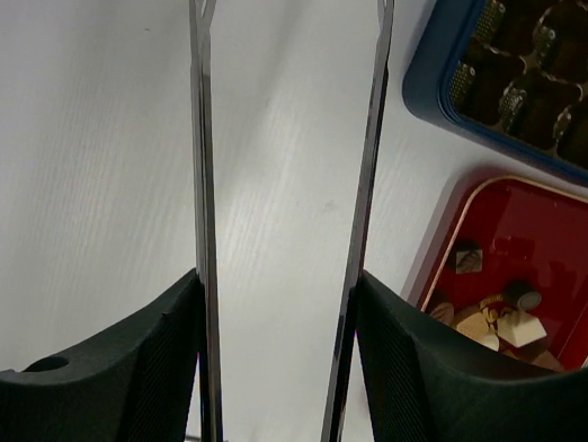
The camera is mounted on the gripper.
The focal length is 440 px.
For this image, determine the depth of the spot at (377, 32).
Approximately 29.1 centimeters
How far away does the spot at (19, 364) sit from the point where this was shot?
Approximately 31.9 centimeters
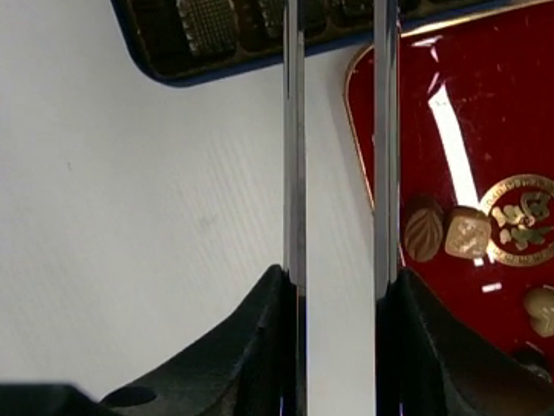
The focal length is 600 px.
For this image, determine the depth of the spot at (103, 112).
Approximately 35.3 centimeters
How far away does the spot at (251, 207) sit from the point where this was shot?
Approximately 35.5 centimeters
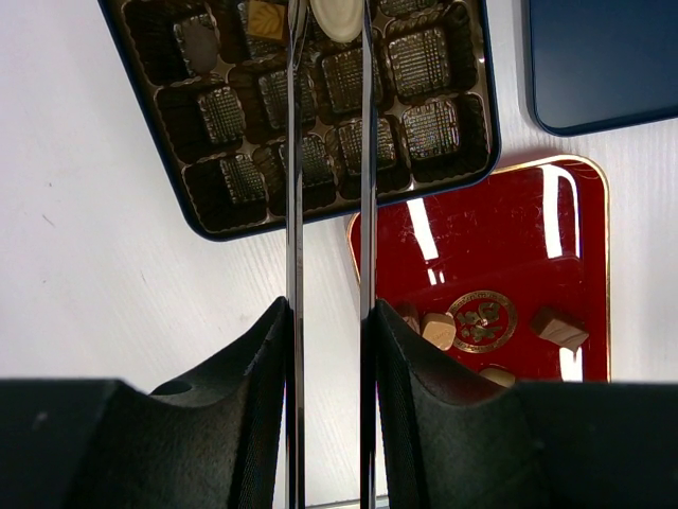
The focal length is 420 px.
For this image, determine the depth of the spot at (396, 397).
Approximately 8.0 centimeters
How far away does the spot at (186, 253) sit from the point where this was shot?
Approximately 31.6 centimeters
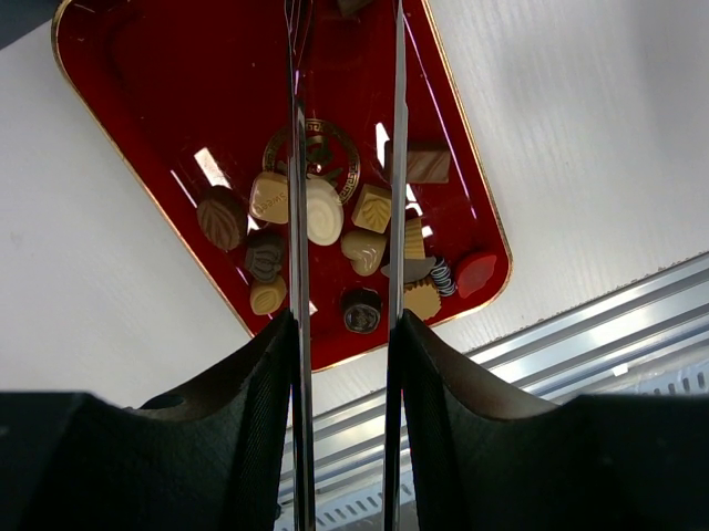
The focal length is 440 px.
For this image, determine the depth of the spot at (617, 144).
Approximately 24.9 centimeters
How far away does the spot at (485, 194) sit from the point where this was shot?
Approximately 24.2 centimeters
